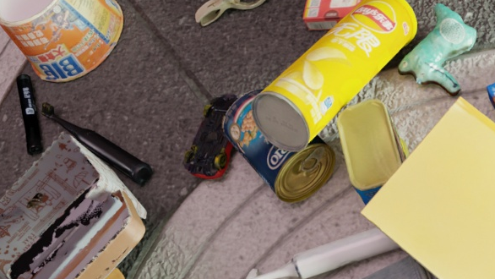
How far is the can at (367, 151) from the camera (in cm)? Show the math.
Edges: (349, 106), (385, 183)
Physical size across the view ≈ 8.4 cm
Apparent size = sqrt((385 - 349)^2 + (183 - 106)^2) = 85 px
Focal length ≈ 780 px
Distance = focal length * physical size / apparent size = 780 * 8.4 / 85 = 77.1 cm
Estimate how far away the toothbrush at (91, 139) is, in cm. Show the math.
Edges: (41, 107), (150, 179)
Physical size across the view ≈ 16.2 cm
Apparent size = sqrt((150 - 41)^2 + (179 - 107)^2) = 131 px
Distance = focal length * physical size / apparent size = 780 * 16.2 / 131 = 96.5 cm
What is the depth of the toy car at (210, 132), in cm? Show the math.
Edges: (234, 95), (198, 178)
Physical size across the view ≈ 10.4 cm
Apparent size = sqrt((234 - 198)^2 + (178 - 95)^2) = 90 px
Distance = focal length * physical size / apparent size = 780 * 10.4 / 90 = 90.1 cm
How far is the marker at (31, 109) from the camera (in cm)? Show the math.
Edges: (23, 73), (36, 154)
Physical size across the view ≈ 10.9 cm
Apparent size = sqrt((36 - 23)^2 + (154 - 73)^2) = 82 px
Distance = focal length * physical size / apparent size = 780 * 10.9 / 82 = 103.7 cm
